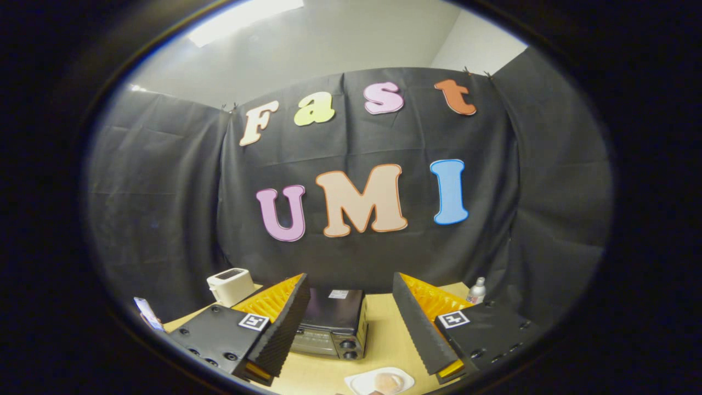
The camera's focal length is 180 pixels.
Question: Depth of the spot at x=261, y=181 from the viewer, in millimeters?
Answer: 861 mm.

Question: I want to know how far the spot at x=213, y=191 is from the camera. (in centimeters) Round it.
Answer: 85 cm.

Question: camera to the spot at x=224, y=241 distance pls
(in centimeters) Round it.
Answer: 88 cm.

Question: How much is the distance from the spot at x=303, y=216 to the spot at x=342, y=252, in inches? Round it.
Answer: 10 in.

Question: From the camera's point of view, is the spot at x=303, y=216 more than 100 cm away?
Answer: No.

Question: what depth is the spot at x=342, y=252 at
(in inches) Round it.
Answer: 31 in.

